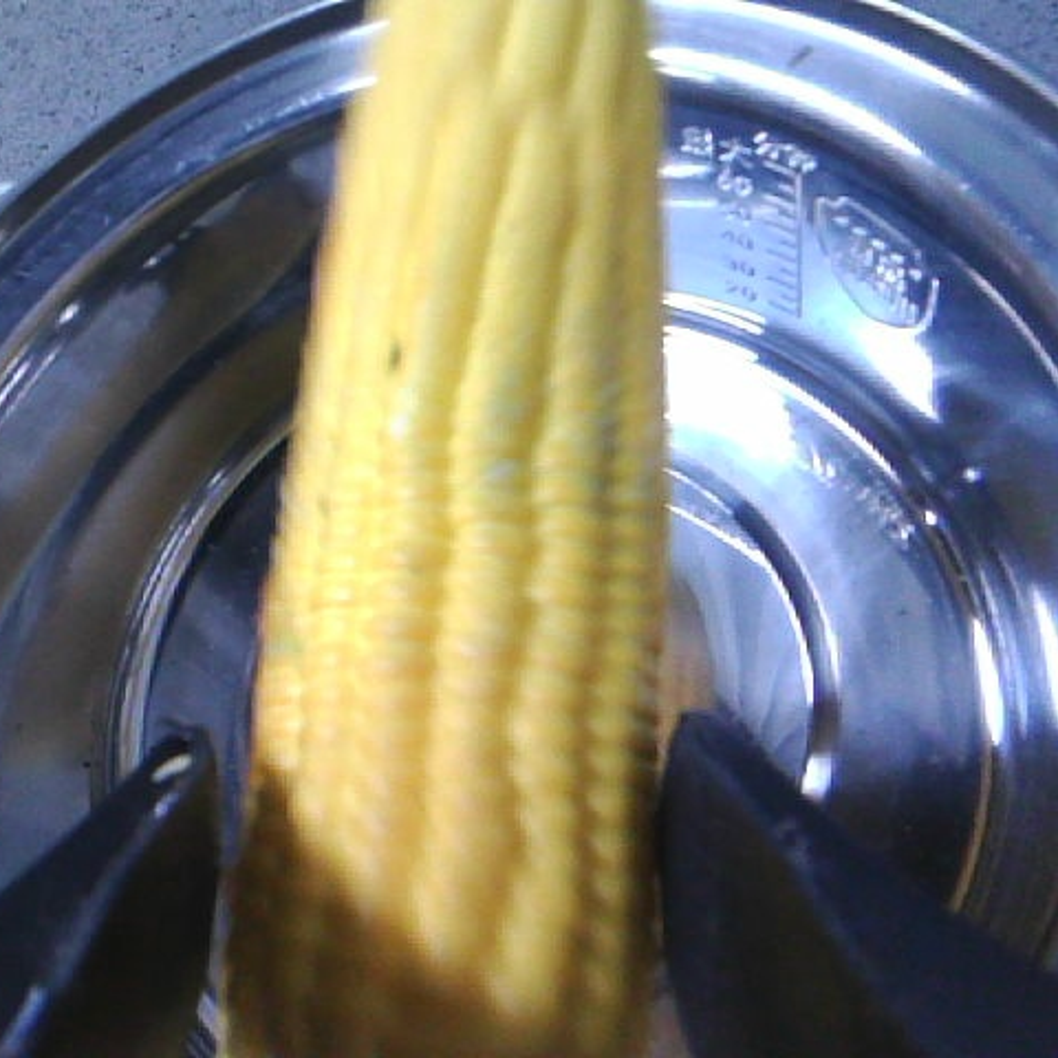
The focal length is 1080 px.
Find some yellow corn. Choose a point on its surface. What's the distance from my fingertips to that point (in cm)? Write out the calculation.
Where the fingertips would meet: at (440, 798), depth ≈ 11.7 cm
Yellow corn: at (481, 508), depth ≈ 10.8 cm
Ahead = object depth - fingertip depth = 10.8 - 11.7 = -0.9 cm
Right of the fingertips ≈ 0.4 cm
Down from the fingertips ≈ -3.2 cm
Distance = √(ahead² + right² + down²) = √((-0.9)² + 0.4² + (-3.2)²) = 3.3 cm
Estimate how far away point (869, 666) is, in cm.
21.0
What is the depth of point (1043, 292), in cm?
15.7
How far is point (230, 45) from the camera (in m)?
0.210
